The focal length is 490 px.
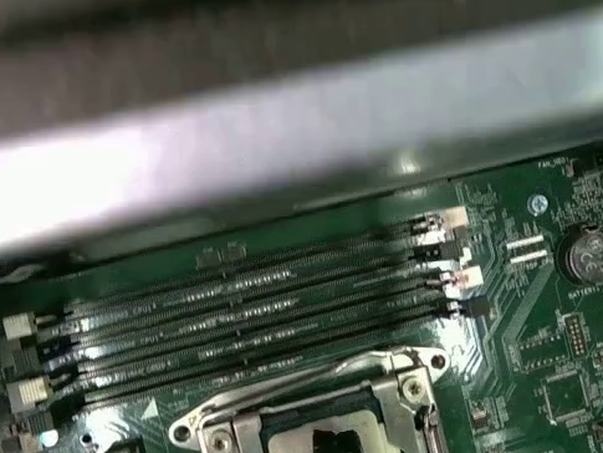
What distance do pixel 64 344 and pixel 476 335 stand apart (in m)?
0.145

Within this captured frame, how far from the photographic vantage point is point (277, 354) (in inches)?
6.71

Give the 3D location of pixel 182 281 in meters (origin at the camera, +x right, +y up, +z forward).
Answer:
(-0.041, -0.019, 0.171)

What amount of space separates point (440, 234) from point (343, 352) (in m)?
0.053

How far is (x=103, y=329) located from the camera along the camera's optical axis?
16.6cm

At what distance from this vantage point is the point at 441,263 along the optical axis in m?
0.172

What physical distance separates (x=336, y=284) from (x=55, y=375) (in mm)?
97

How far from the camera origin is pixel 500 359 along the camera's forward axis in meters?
0.179

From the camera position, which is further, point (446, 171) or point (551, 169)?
point (551, 169)

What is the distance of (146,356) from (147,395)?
1.4cm

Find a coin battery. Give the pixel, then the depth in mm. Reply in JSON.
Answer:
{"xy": [592, 250], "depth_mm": 179}

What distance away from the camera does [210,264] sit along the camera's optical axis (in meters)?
0.172

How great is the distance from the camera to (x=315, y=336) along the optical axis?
0.564ft

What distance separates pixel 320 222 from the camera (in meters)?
0.176

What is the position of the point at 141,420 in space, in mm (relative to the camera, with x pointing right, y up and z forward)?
(-55, -67, 167)

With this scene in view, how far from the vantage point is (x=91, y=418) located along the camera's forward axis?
16.5 cm
